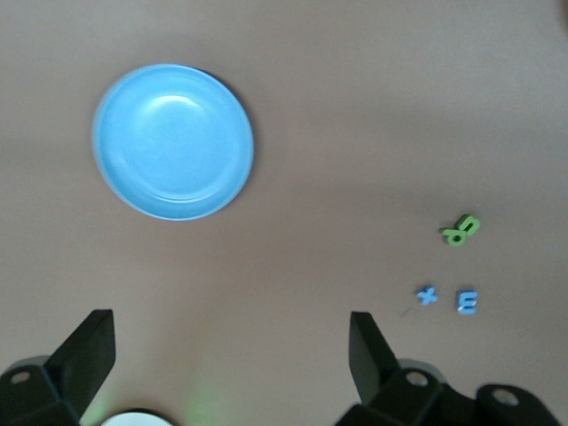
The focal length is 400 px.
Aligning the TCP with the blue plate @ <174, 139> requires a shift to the left.
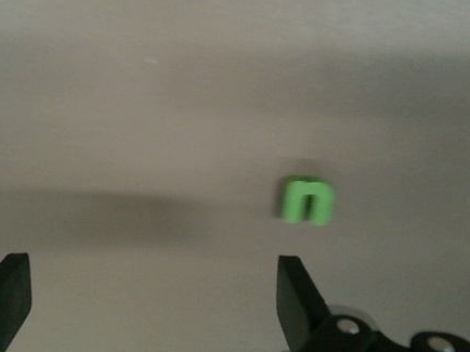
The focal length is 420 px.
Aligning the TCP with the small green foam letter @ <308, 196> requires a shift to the right.
